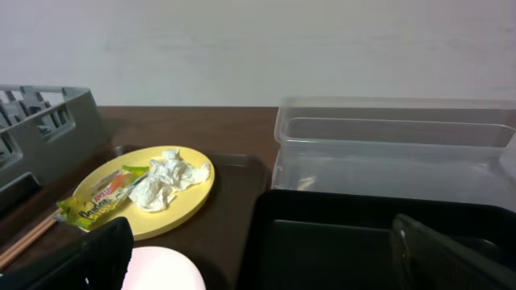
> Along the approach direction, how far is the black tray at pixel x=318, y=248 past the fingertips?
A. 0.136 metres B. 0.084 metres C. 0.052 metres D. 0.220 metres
A
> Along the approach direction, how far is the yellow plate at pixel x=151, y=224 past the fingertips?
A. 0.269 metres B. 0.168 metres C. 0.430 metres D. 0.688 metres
B
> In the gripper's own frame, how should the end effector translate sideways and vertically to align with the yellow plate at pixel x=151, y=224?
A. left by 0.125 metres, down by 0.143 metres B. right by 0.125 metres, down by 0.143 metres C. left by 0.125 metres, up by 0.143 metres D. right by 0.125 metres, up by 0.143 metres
A
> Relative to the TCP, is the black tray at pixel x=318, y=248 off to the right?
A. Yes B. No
A
